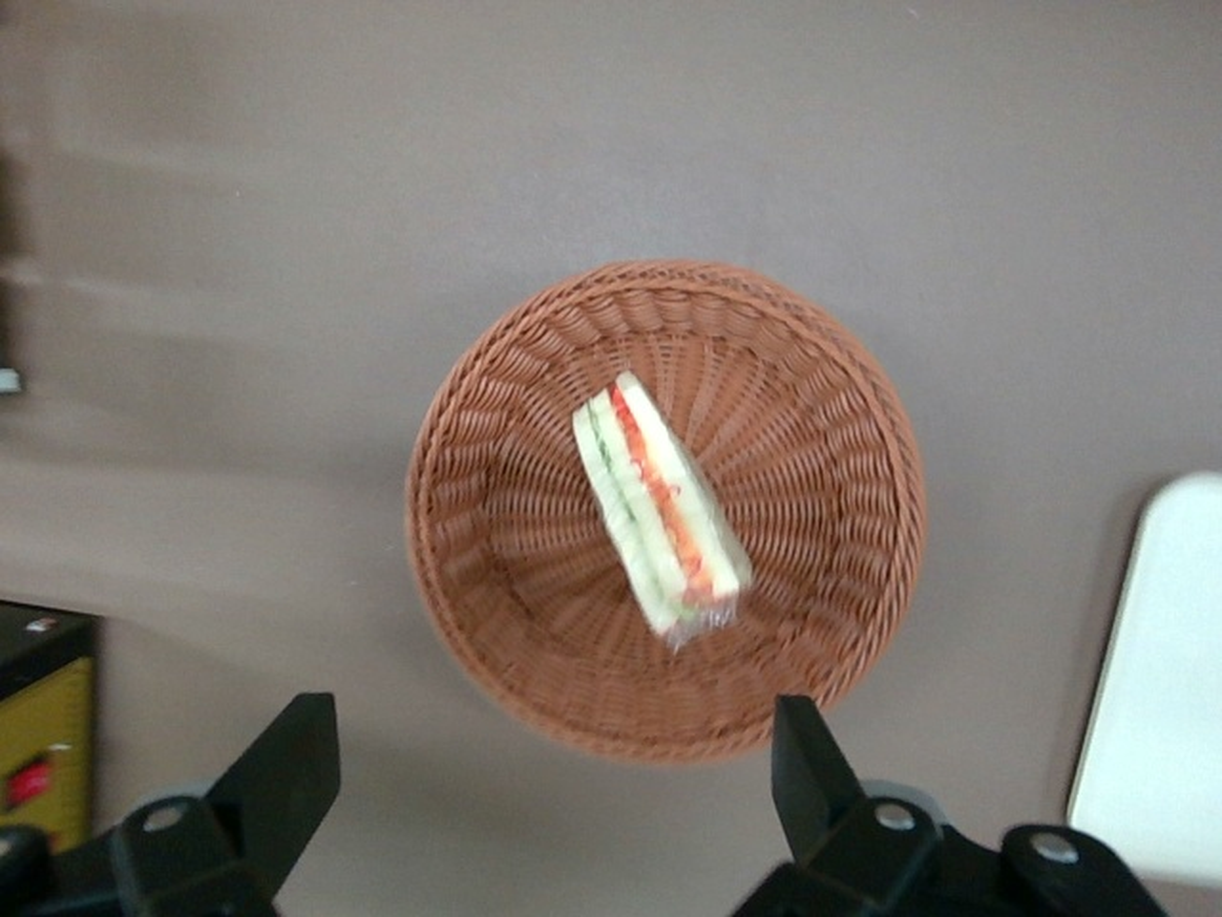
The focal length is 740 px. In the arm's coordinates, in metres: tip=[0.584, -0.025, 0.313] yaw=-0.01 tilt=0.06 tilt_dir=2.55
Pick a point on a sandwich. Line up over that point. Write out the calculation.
Sandwich: at (661, 507)
Spot straight below the gripper: (611, 511)
Offset right in the image ≈ 0.025 m
Offset up in the image ≈ 0.004 m
Image right, in the arm's axes = (cos(yaw), sin(yaw)) = (cos(-0.01), sin(-0.01)) = (1.000, -0.010)
Image up, in the arm's axes = (-sin(yaw), cos(yaw)) = (0.010, 1.000)
Move = offset right × image right + offset up × image up = 0.025 × (1.000, -0.010) + 0.004 × (0.010, 1.000) = (0.025, 0.004) m
New position = tip + move = (0.584, -0.025) + (0.025, 0.004) = (0.609, -0.021) m
Length of the move = √(0.025² + 0.004²) = 0.025 m
Lined up already (within 0.02 m)? 0.025 ≥ 0.02, so no
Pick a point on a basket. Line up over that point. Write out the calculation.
Basket: at (478, 574)
Spot straight below the gripper: (611, 511)
Offset right in the image ≈ -0.086 m
Offset up in the image ≈ -0.051 m
Image right, in the arm's axes = (cos(yaw), sin(yaw)) = (cos(-0.01), sin(-0.01)) = (1.000, -0.010)
Image up, in the arm's axes = (-sin(yaw), cos(yaw)) = (0.010, 1.000)
Move = offset right × image right + offset up × image up = -0.086 × (1.000, -0.010) + (-0.051) × (0.010, 1.000) = (-0.087, -0.050) m
New position = tip + move = (0.584, -0.025) + (-0.087, -0.050) = (0.497, -0.075) m
Length of the move = √((-0.087)² + (-0.050)²) = 0.100 m
Lined up already (within 0.02 m)? 0.100 ≥ 0.02, so no
